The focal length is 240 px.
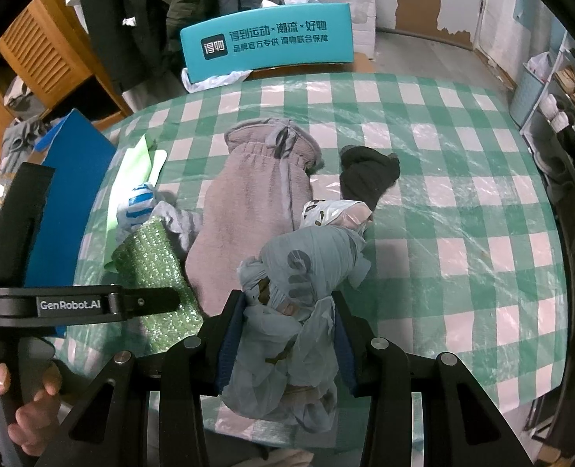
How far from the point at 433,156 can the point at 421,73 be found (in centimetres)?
100.0

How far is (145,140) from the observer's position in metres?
0.256

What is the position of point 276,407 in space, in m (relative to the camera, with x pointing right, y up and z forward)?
(-0.005, -0.082, 0.092)

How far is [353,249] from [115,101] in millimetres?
967

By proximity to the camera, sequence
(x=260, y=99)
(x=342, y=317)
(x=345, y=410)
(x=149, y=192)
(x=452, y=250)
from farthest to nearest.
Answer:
(x=260, y=99) > (x=149, y=192) > (x=452, y=250) > (x=345, y=410) > (x=342, y=317)

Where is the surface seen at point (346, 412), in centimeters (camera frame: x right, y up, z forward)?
(4.2, -12.8, 13.3)

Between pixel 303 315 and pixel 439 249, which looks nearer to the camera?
pixel 303 315

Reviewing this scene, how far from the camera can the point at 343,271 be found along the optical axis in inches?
4.50

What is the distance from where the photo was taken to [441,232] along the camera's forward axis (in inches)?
7.39

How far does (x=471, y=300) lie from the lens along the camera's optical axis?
0.157 meters

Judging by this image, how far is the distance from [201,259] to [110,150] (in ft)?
0.943

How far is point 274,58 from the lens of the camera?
0.383m

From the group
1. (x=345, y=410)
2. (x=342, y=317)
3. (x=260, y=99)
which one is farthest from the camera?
(x=260, y=99)

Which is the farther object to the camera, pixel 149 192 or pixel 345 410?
pixel 149 192

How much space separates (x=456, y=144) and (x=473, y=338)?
205 millimetres

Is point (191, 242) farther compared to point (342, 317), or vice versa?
point (191, 242)

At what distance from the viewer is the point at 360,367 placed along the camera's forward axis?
65 mm

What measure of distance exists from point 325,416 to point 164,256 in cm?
15.8

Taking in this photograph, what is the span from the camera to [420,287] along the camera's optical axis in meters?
0.174

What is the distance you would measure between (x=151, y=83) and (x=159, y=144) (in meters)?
0.569

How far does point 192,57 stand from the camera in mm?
375

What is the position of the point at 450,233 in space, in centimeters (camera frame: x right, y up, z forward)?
(15.1, 0.1, 18.5)

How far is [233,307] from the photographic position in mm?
97
